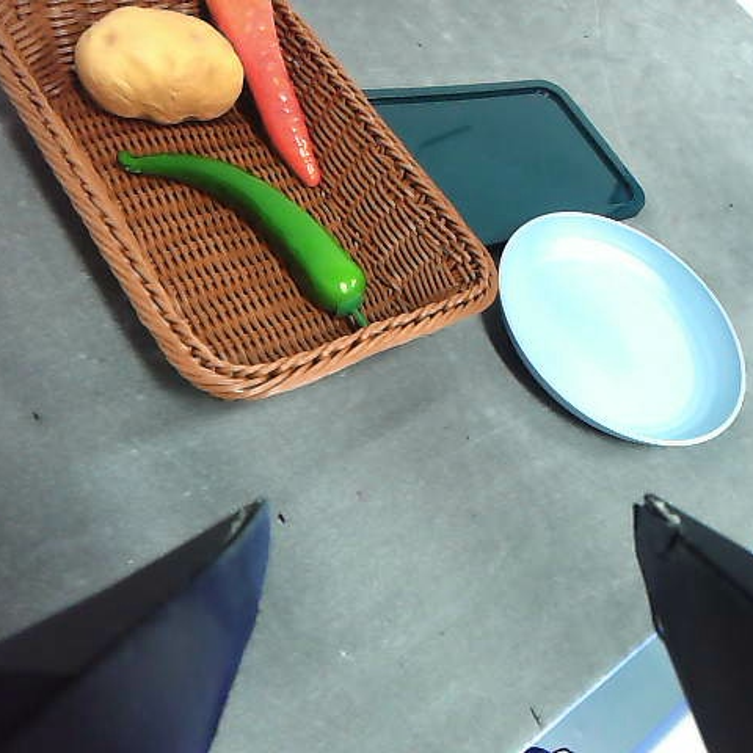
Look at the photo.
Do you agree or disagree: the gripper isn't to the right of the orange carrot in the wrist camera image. disagree
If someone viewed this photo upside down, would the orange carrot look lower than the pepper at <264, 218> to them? yes
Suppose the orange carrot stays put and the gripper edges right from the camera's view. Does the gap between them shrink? no
